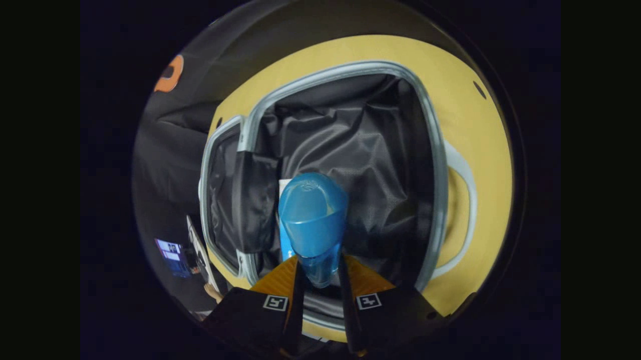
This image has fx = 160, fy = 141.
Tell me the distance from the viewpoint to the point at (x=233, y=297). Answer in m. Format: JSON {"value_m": 0.062}
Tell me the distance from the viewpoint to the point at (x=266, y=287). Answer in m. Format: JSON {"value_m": 0.082}
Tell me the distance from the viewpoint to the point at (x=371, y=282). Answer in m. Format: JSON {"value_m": 0.087}
